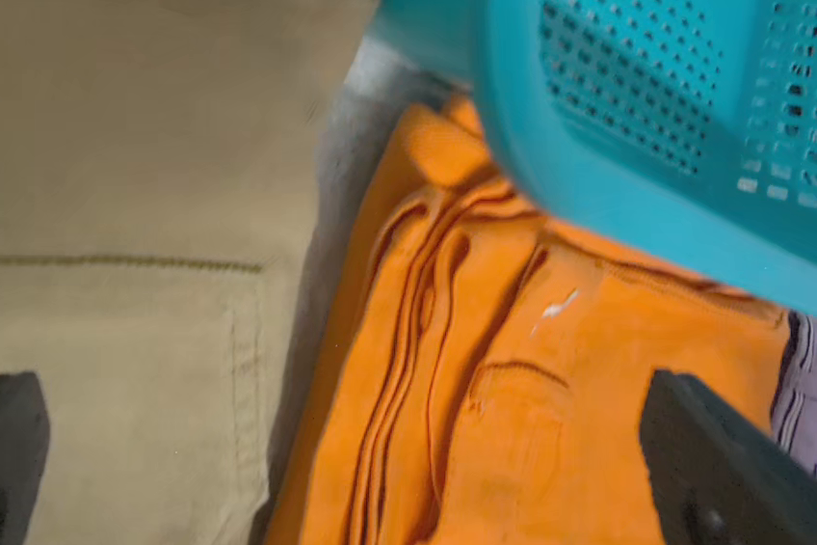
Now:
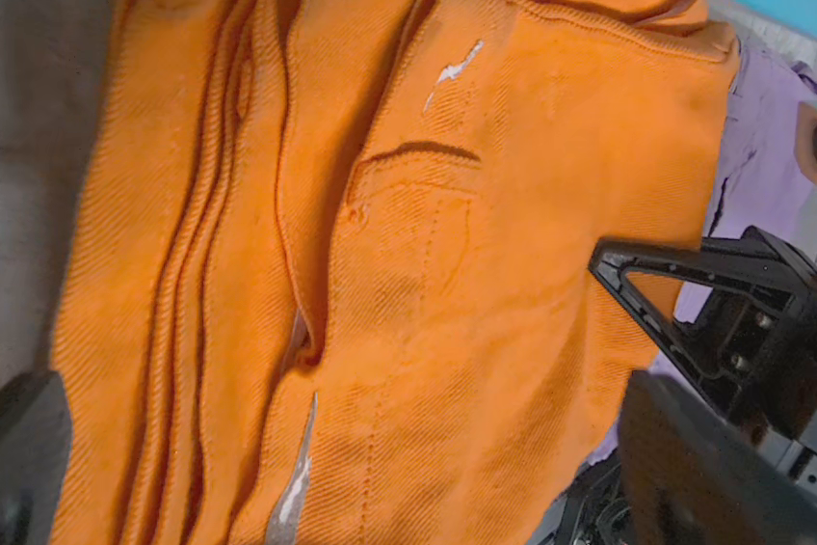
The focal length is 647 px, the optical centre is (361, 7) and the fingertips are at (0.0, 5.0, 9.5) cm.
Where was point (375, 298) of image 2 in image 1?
[480, 489]
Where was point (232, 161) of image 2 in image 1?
[414, 359]
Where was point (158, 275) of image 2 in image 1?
[364, 435]
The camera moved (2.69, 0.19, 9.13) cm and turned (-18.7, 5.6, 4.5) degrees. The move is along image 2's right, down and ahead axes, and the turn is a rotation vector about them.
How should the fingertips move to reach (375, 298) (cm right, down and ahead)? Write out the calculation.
Match in image 1: (480, 489)
Lens distortion: small, but non-square pixels can throw off triangulation
Estimated depth ≈ 19.5 cm
Right of the camera ≈ 0.4 cm
Down from the camera ≈ 8.2 cm
Offset = (right, down, depth) - fingertips = (0.4, 8.2, 19.5) - (0.0, 5.0, 9.5) = (0.4, 3.2, 10.0) cm
Between the fingers? no
